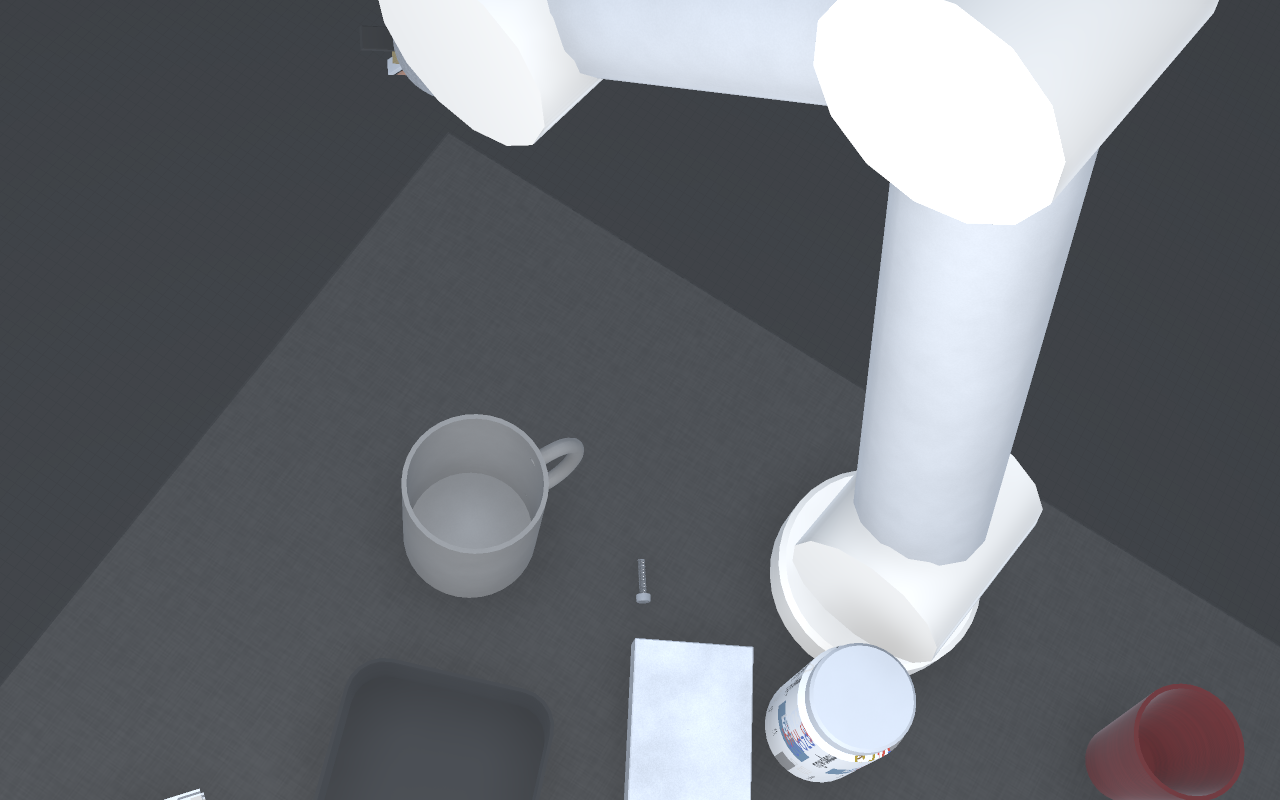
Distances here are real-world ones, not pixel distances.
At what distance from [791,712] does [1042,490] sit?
1.141 m

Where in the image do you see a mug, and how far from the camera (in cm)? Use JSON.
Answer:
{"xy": [477, 502], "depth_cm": 101.3}

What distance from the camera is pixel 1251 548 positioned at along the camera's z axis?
197.6 centimetres

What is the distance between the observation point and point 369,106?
6.687 feet

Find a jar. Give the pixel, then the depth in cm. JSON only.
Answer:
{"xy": [840, 712], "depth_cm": 87.8}

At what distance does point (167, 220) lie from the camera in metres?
1.938

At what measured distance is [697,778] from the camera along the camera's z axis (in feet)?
3.110

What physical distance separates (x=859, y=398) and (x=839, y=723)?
0.284m

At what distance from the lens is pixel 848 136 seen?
0.584 meters

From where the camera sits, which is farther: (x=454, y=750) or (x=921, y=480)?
(x=454, y=750)

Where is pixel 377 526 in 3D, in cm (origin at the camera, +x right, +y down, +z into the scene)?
(-17.4, 8.4, 100.2)

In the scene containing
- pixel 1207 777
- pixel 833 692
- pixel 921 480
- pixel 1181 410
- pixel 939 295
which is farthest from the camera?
pixel 1181 410

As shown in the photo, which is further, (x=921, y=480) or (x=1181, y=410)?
(x=1181, y=410)

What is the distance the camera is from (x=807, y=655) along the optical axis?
3.311 feet

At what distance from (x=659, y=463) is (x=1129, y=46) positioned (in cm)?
57.3

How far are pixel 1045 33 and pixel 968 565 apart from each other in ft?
1.475

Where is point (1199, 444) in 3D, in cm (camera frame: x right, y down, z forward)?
(75.0, 6.0, 202.1)

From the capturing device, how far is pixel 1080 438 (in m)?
2.001

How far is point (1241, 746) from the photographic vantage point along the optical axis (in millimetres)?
924
